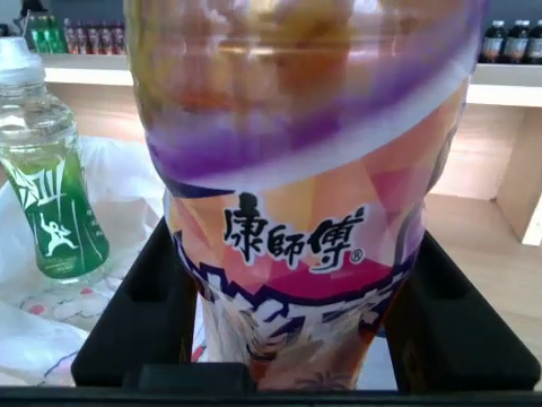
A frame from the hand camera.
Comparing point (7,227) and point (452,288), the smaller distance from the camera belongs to point (452,288).
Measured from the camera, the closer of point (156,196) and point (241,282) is point (241,282).
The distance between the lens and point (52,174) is 12.1 inches.
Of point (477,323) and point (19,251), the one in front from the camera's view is point (477,323).
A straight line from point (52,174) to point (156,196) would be 5.9 inches long.
